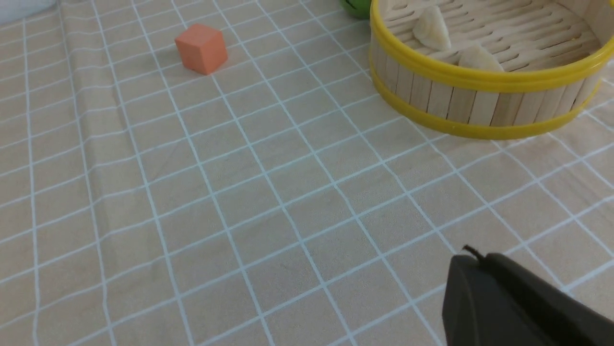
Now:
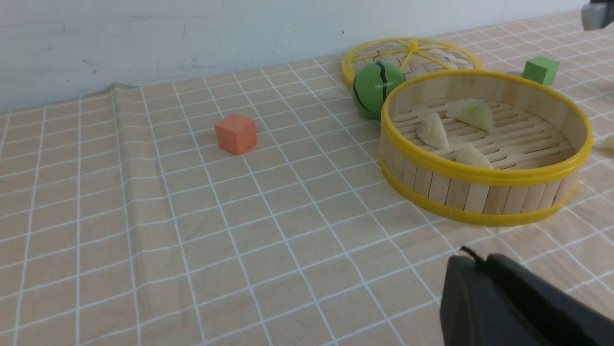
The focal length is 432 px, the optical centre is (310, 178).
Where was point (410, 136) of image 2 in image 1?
[406, 37]
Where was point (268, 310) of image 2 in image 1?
[248, 254]
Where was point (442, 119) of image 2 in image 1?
[443, 13]
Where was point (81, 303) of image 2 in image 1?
[40, 261]
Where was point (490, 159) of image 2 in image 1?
[499, 59]
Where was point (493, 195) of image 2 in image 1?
[503, 104]
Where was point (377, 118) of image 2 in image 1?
[366, 17]
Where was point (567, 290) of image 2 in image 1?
[585, 209]
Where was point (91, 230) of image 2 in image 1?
[45, 176]
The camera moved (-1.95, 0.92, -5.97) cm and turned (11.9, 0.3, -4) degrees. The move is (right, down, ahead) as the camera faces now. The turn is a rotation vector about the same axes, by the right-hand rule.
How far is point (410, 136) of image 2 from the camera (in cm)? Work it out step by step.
Match in image 1: (406, 37)
Lens distortion: small
With the camera's turn undone = (406, 37) rotated by (-11.9, -0.3, 4) degrees = (406, 138)
Disparity in x = 406 − 410 = -4 px, too small to triangulate
Depth by eye ≈ 51.9 cm
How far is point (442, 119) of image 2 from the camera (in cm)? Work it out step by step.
Match in image 1: (443, 13)
Lens distortion: small
With the camera's turn undone = (443, 13) rotated by (-11.9, -0.3, 4) degrees = (441, 119)
Disparity in x = 441 − 442 = -1 px, too small to triangulate
Depth by eye ≈ 54.1 cm
